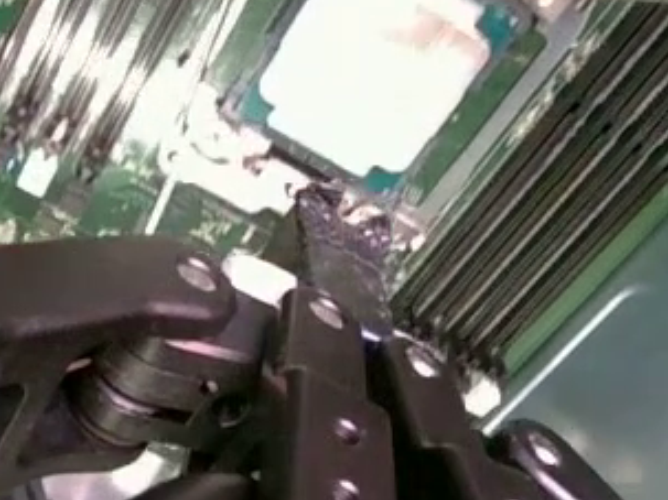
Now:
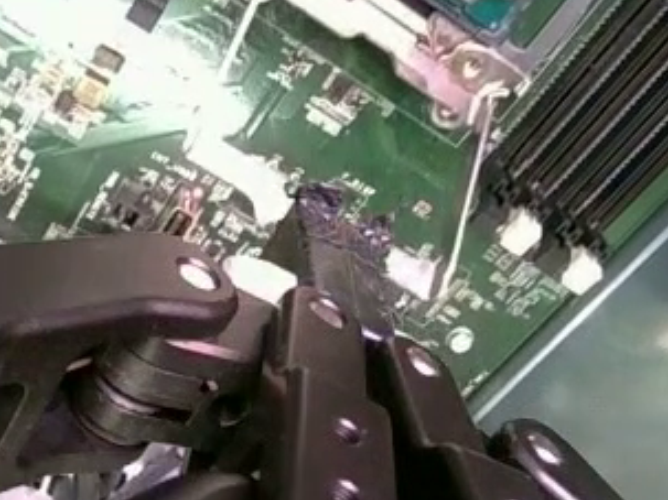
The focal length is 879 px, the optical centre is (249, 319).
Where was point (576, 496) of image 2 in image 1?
on the gripper
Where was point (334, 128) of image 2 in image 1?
hidden
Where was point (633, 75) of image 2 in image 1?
[517, 226]
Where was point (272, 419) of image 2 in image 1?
on the gripper
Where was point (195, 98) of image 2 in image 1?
hidden
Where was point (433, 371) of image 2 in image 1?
on the gripper
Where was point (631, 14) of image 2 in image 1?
[510, 177]
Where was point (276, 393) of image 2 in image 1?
on the gripper
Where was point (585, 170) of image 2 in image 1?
[481, 306]
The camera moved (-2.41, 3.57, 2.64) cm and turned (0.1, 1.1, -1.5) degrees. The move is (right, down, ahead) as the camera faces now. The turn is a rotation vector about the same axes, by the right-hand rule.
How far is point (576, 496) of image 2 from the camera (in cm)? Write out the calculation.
In image 1: it moves with the camera, so can't triangulate
Estimated depth ~ 11.2 cm
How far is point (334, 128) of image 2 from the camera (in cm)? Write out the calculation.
In image 1: hidden, so can't triangulate
Estimated depth ~ 21.9 cm
